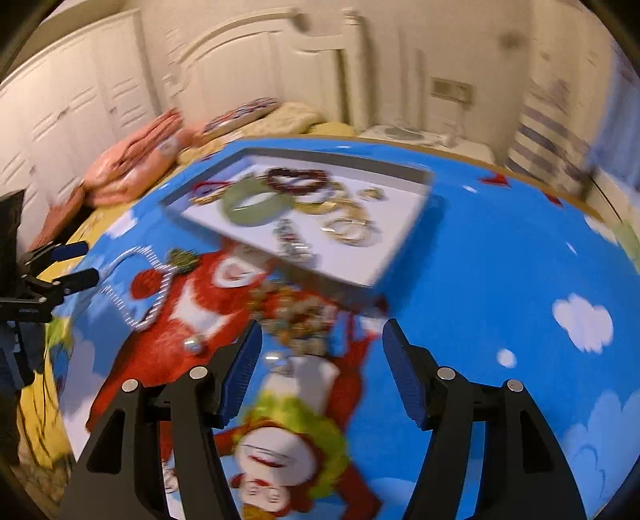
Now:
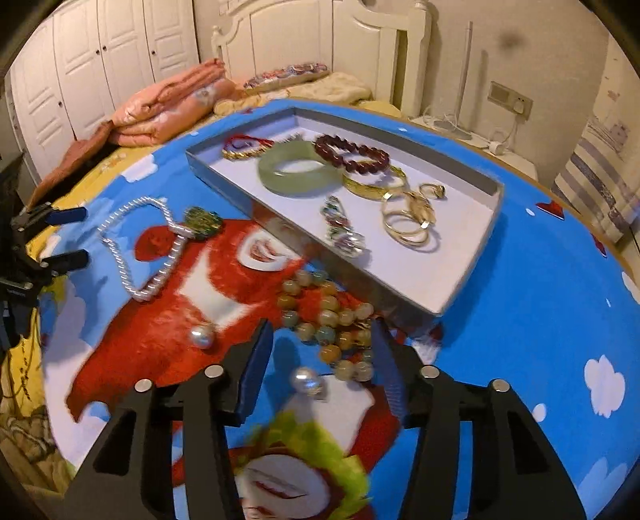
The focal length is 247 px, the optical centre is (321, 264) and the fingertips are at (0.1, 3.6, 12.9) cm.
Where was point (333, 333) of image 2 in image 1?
[289, 322]
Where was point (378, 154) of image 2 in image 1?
[319, 174]
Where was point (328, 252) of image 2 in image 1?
[283, 262]
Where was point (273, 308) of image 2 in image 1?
[246, 313]
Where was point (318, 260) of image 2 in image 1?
[278, 270]
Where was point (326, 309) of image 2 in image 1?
[283, 305]
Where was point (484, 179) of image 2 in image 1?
[412, 171]
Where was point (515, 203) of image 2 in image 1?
[451, 184]
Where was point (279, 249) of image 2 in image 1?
[247, 268]
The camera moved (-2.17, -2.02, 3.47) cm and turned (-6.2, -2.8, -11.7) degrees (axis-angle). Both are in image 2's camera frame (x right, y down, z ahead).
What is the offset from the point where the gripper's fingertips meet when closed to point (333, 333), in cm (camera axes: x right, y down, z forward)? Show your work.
Same point in image 1: (289, 322)
Lens distortion: small
Without the rotation = (289, 322) rotated by (6.2, 2.8, 11.7) degrees = (293, 288)
Shift in y = 288 - 333 = -45 px
Pixels from centre = 288 - 264 = 24 px
Depth = (focal length * move down - pixels from centre * move ahead) / shift = (247 * (-2.02) - 24 * 3.47) / (-45) = (-498.94 - 83.28) / (-45) = -582.22 / (-45) = 12.9 cm
Right of the camera = (x - centre x) * depth / focal length = (333 - 321) * 12.9 / 247 = 0.6 cm
Down from the camera = (y - centre y) * depth / focal length = (333 - 264) * 12.9 / 247 = 3.6 cm
From the fingertips = (right, down, depth) - fingertips = (0.6, 3.6, 12.9) - (0.1, 3.6, 12.9) = (0.5, 0.0, 0.0) cm
Is that point where the fingertips would close? yes
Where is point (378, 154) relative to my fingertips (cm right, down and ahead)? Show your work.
Same point in image 1: (319, 174)
Lens distortion: too large to triangulate
Depth by eye ~ 22.8 cm
Right of the camera ~ 5.8 cm
Down from the camera ~ -11.2 cm
From the fingertips = (right, down, depth) - fingertips = (5.8, -11.2, 22.8) - (0.1, 3.6, 12.9) = (5.7, -14.8, 9.9) cm
Is that point where the fingertips would close? no
